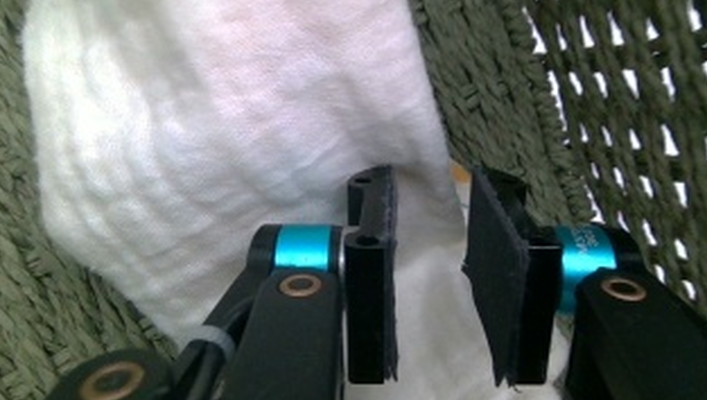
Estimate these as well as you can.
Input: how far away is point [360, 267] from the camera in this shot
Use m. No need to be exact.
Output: Its depth is about 0.07 m.
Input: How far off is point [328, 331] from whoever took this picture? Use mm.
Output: It's about 62 mm away.
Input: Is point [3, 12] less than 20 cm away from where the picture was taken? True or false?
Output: True
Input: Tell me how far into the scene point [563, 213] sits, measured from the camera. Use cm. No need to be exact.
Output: It's about 14 cm away.
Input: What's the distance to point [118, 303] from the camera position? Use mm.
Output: 119 mm from the camera.
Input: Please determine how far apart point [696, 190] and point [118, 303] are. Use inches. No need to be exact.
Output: About 5 in apart.
